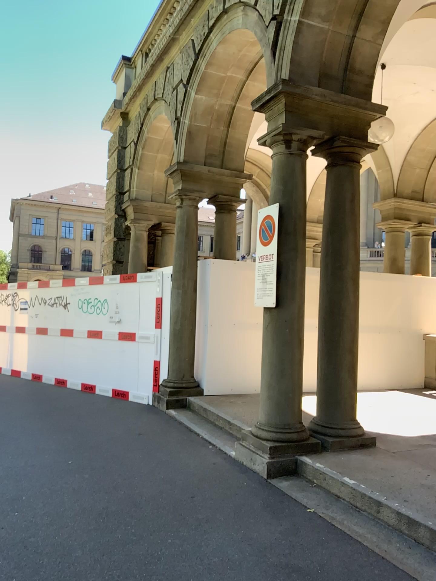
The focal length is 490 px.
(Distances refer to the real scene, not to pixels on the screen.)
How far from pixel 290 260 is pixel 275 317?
1.89ft

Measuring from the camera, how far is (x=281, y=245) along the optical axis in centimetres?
477

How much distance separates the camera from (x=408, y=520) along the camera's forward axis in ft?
10.9

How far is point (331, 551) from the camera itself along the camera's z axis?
3096 millimetres

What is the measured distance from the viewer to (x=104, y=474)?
4.41m

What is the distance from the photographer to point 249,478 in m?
4.32

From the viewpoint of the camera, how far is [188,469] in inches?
178

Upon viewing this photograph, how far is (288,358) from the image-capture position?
15.5 feet

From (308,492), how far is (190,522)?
43.1 inches

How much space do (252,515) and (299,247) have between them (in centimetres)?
244

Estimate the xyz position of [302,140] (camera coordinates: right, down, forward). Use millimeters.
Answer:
(827, -1475, 4836)

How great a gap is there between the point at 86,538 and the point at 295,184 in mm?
3492

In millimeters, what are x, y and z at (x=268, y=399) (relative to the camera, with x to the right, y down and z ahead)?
(485, 1096, 4809)

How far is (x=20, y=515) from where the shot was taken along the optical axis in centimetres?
355

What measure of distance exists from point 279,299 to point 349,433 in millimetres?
1548

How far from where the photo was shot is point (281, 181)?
16.1 ft

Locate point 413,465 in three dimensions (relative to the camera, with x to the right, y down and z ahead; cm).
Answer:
(172, 156, 429)
